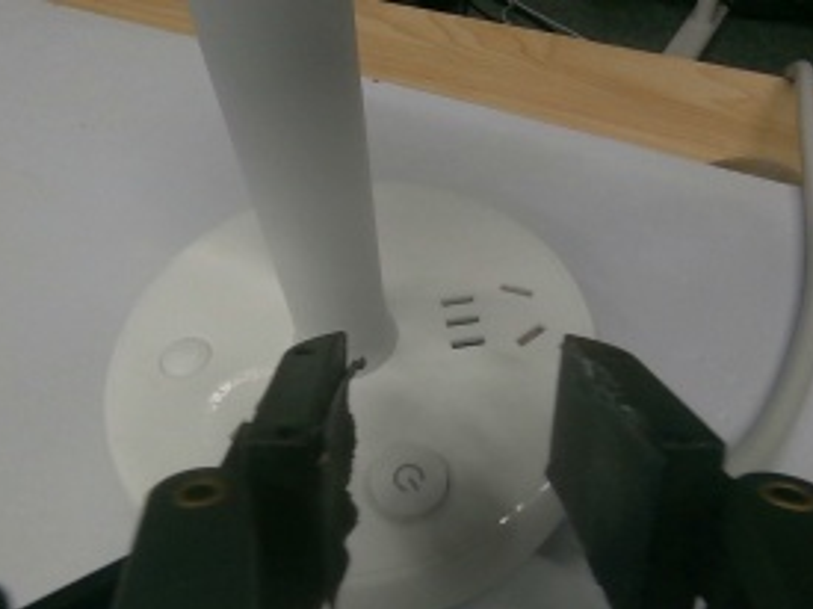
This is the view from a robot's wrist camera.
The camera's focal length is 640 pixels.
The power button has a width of 1.6 cm.
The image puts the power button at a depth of 12.8 cm.
